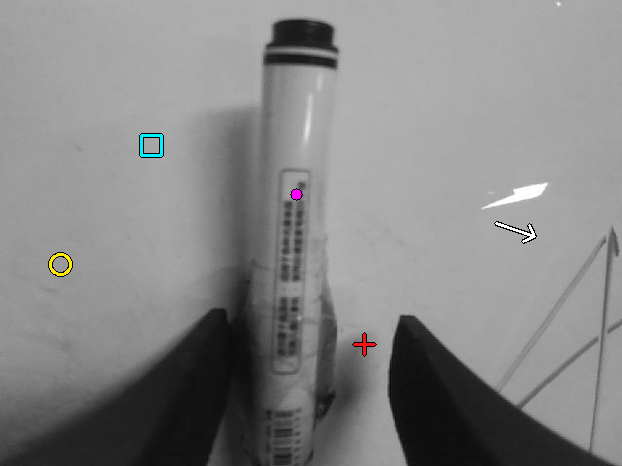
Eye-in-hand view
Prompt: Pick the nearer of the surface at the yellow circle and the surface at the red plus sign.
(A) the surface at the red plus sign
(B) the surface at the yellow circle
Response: B

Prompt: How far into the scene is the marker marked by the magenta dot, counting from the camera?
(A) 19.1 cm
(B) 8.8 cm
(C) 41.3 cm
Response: B

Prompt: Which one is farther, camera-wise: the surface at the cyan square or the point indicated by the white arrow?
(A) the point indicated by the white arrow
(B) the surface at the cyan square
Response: A

